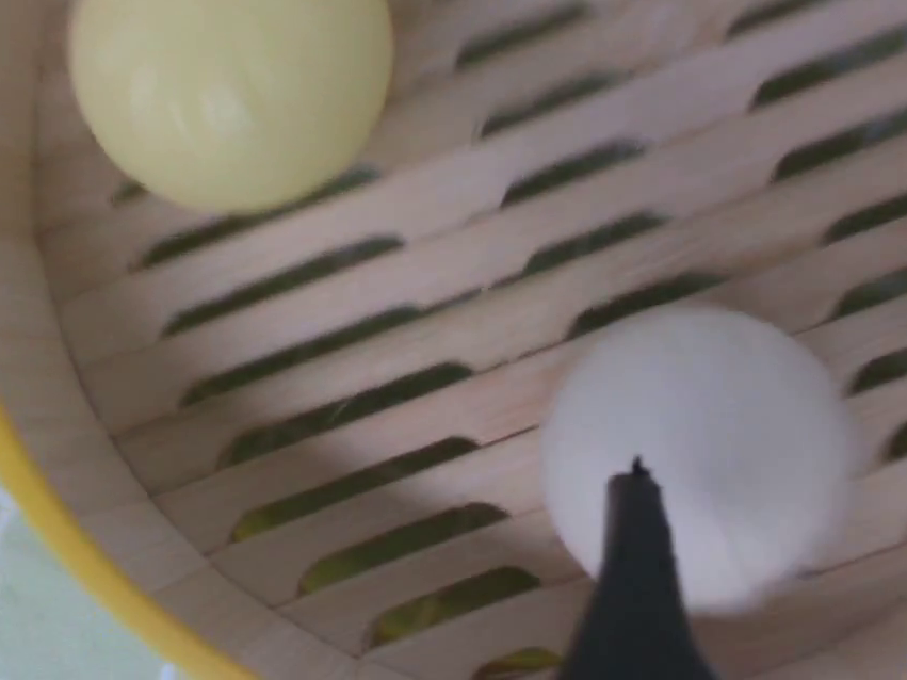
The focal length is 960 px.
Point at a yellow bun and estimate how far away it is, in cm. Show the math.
Position in the image: (229, 57)
Edge pixels: (67, 63), (393, 63)
Apparent size = 393 - 67 = 326 px
Real size ~ 5.7 cm
Distance from the camera = focal length * real size / apparent size = 960 * 5.7 / 326 = 16.8 cm
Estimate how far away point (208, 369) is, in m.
0.20
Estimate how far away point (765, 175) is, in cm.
19.6
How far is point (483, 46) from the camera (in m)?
0.20
